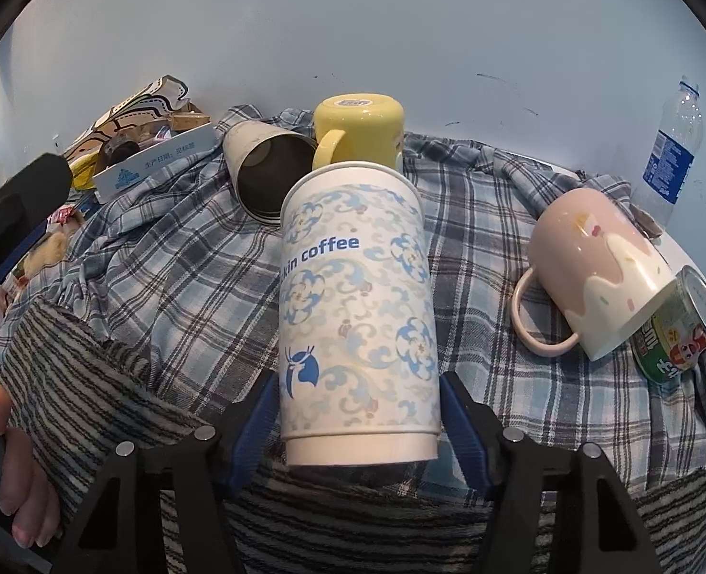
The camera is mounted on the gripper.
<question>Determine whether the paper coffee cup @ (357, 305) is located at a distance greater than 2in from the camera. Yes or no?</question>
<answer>Yes.</answer>
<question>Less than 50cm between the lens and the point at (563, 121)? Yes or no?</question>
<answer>Yes.</answer>
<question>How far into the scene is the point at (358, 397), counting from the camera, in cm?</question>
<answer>8.7cm.</answer>
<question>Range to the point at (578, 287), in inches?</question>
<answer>Somewhere near 5.1in.</answer>
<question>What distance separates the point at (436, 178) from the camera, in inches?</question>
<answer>It's roughly 11.1in from the lens.</answer>
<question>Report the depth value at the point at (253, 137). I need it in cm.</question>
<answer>21.3cm, roughly.</answer>
